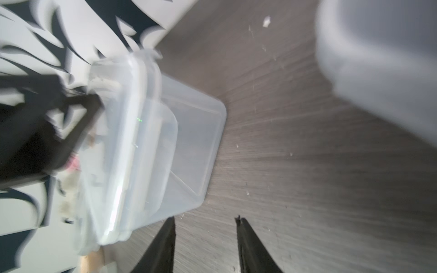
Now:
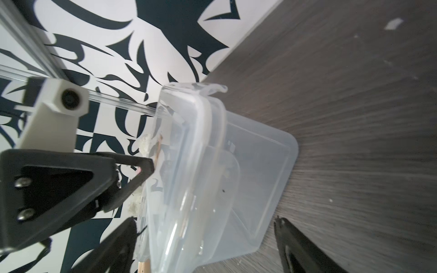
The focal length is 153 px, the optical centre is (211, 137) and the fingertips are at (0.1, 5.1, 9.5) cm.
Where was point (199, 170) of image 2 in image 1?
[138, 122]
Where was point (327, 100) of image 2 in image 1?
[235, 76]
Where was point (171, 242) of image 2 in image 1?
[119, 196]
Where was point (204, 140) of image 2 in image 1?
[141, 93]
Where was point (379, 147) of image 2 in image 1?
[260, 105]
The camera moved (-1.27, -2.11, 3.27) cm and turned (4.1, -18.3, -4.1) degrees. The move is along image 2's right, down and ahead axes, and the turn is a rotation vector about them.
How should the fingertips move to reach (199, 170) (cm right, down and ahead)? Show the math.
Match in image 1: (138, 122)
Lens distortion: small, but non-square pixels can throw off triangulation
Estimated depth: about 9.3 cm
Right of the camera: about -0.7 cm
Down from the camera: about 1.8 cm
From the fingertips = (right, down, depth) - fingertips = (-0.7, 1.8, 9.3) - (0.1, 5.1, 9.5) = (-0.8, -3.3, -0.2) cm
If I closed now, would that point be between the fingertips? no
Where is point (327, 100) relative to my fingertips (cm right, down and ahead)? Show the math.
Match in image 1: (235, 76)
Lens distortion: small
Without the rotation = (235, 76) rotated by (-4.1, 18.3, 4.1) degrees = (293, 86)
Shift in x = 293 - 327 = -34 px
Pixels from centre = 293 - 211 = 82 px
Depth = (focal length * move right - pixels from centre * move ahead) / shift = (153 * (-1.27) - 82 * 3.27) / (-34) = (-194.31 - 268.14) / (-34) = -462.45 / (-34) = 13.6 cm
Right of the camera: about 10.4 cm
Down from the camera: about -3.1 cm
From the fingertips = (right, down, depth) - fingertips = (10.4, -3.1, 13.6) - (0.1, 5.1, 9.5) = (10.3, -8.2, 4.1) cm
If I closed now, would that point be between the fingertips? no
